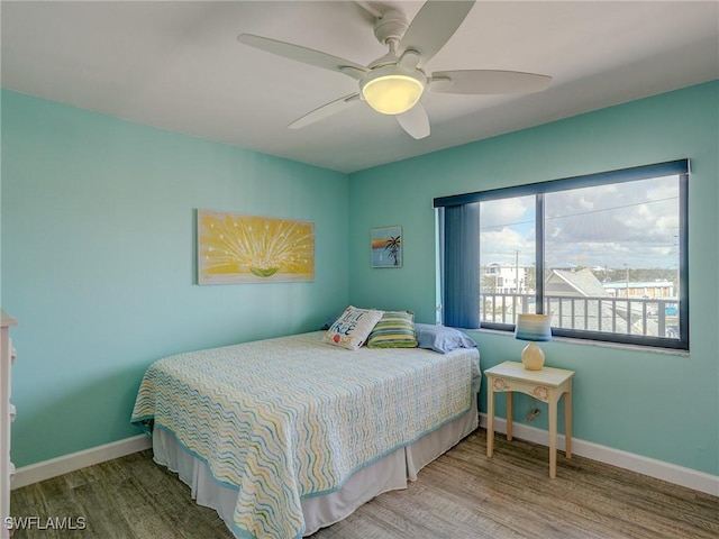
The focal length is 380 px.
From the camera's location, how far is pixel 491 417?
2.79 m

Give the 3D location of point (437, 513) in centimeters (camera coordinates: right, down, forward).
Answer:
(44, 138, 212)

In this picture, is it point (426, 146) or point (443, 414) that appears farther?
point (426, 146)

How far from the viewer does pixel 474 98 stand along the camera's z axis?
97.4 inches

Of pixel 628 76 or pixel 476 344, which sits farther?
pixel 476 344

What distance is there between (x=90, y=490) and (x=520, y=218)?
365cm

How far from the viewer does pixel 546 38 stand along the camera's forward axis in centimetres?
183

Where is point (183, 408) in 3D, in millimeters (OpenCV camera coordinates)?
(-1073, 847, 2293)

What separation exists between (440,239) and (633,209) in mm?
1492

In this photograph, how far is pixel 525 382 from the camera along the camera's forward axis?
8.54 feet

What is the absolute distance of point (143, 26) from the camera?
1732 millimetres

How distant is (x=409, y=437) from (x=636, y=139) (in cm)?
251

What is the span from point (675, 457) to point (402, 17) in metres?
3.04

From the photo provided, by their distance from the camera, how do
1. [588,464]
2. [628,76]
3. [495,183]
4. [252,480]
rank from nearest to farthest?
[252,480], [628,76], [588,464], [495,183]

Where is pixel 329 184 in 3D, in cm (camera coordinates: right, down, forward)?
(-33, -95, 421)

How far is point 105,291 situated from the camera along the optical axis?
8.82ft

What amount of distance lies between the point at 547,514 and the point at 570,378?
967 millimetres

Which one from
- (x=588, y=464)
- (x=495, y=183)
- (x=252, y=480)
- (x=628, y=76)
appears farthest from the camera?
(x=495, y=183)

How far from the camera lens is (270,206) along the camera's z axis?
12.0 feet

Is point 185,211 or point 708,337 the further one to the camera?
point 185,211

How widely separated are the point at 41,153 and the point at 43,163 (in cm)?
6

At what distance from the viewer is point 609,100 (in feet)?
8.30

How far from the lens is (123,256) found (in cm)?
277
